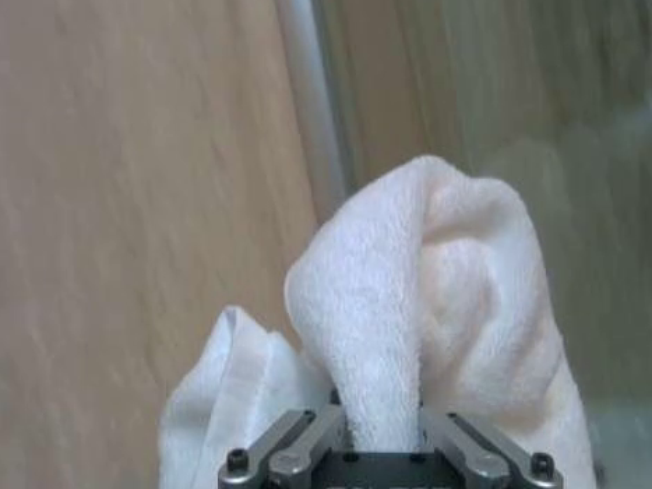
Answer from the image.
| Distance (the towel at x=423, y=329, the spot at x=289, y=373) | 64 mm |
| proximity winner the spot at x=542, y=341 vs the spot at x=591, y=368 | The spot at x=542, y=341 |
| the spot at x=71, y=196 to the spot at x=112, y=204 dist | 27 mm |
